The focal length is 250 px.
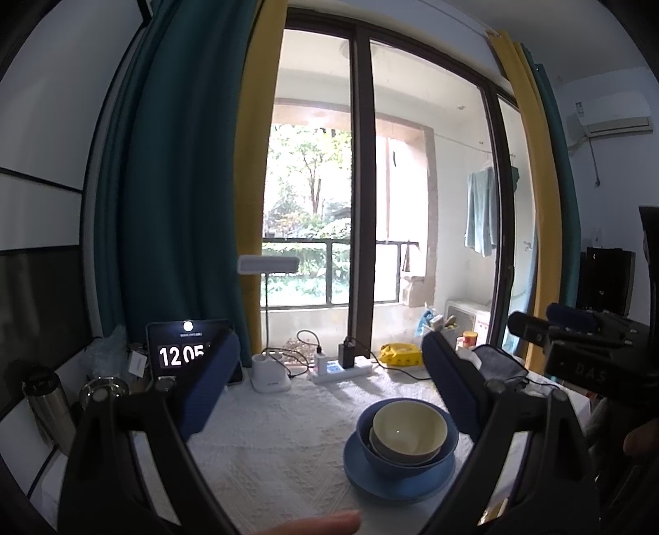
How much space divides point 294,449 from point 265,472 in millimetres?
83

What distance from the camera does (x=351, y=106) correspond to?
816mm

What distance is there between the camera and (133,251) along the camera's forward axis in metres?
0.53

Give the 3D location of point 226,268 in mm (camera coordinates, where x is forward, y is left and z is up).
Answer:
(604, 254, -6)

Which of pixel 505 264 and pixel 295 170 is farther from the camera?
pixel 505 264

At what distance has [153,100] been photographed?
452 millimetres

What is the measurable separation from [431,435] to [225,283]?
1.874ft

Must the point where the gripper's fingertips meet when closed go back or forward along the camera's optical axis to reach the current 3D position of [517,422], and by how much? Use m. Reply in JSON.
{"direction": "back", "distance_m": 0.082}

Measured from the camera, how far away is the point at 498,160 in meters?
1.03

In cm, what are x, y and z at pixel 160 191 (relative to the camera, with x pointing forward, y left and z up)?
(53.0, 43.2, 19.2)

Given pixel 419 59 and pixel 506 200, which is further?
pixel 506 200

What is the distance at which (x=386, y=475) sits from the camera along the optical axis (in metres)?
0.27

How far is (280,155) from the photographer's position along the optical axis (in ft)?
2.51

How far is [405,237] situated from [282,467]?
2.899ft

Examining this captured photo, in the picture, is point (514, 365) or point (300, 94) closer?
point (514, 365)

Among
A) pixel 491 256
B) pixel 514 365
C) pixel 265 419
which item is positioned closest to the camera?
pixel 265 419

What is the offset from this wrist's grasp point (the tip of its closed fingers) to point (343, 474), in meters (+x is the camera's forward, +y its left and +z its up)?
(0.194, -0.028, -0.324)

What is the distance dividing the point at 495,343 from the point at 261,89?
153.6cm

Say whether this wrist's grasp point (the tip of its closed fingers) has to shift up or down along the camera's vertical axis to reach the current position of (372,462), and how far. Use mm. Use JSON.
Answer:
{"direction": "down", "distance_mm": 242}

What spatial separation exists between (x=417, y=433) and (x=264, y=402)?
37.7 centimetres

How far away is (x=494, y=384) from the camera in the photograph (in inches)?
2.69

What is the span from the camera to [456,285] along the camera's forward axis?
112.4 cm

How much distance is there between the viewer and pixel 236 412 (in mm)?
481

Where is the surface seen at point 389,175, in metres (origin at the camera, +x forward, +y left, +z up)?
(0.904, -0.238, 0.347)

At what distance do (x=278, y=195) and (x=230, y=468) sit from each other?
29.63 inches

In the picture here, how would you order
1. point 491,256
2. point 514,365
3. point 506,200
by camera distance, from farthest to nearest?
point 491,256
point 506,200
point 514,365

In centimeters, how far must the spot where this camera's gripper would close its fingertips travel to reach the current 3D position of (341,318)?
82.1
